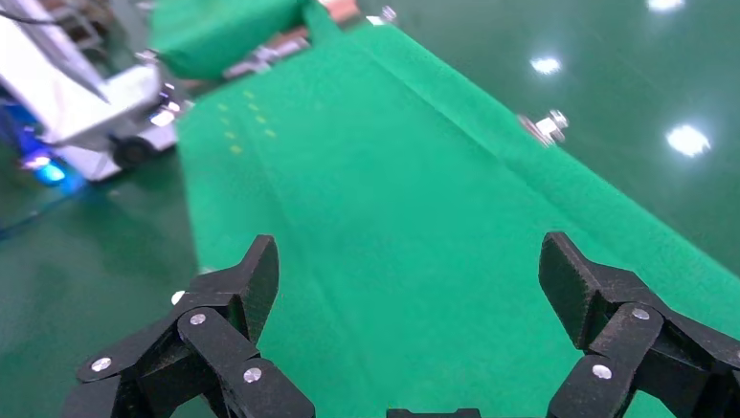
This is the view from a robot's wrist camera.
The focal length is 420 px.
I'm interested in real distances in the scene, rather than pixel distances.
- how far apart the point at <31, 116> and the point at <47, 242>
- Somewhere around 0.54 meters.
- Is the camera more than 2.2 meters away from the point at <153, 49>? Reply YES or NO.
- NO.
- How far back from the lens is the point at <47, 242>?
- About 1.62 meters.
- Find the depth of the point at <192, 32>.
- It's 1.23 meters away.
